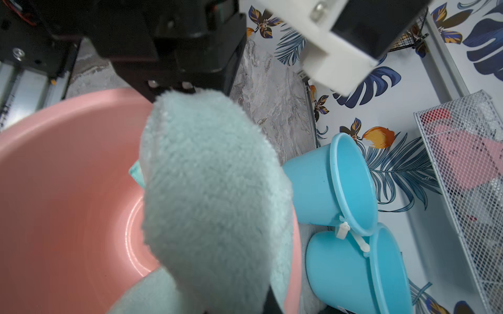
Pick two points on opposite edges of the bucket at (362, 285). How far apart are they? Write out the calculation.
Physical size ≈ 24.6 cm
Edges: (309, 281), (404, 267)
Size in pixels = √((404 - 309)² + (281 - 267)²) = 96 px
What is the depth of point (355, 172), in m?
0.487
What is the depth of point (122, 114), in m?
0.139
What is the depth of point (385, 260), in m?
0.470
